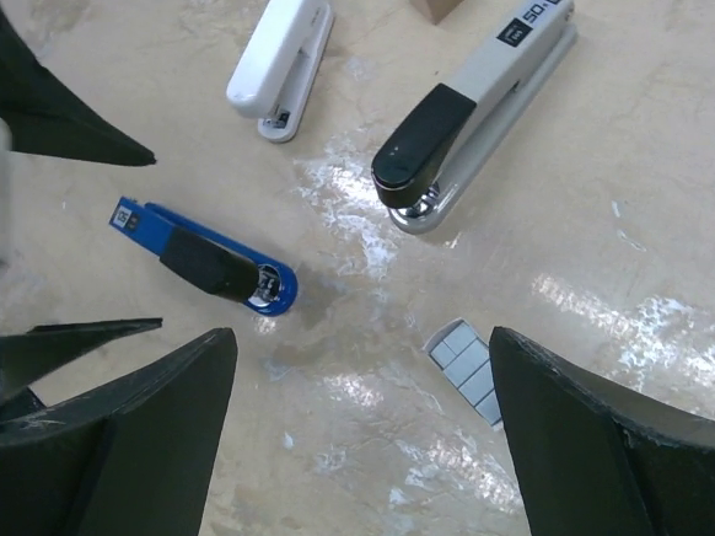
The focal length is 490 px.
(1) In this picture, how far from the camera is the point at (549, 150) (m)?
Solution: around 0.277 m
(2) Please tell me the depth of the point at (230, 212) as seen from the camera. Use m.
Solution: around 0.356 m
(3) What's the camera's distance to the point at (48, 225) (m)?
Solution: around 0.430 m
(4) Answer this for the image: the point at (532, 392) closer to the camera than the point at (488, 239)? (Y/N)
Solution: Y
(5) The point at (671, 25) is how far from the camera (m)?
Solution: around 0.265 m
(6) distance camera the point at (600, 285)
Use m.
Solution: around 0.254 m
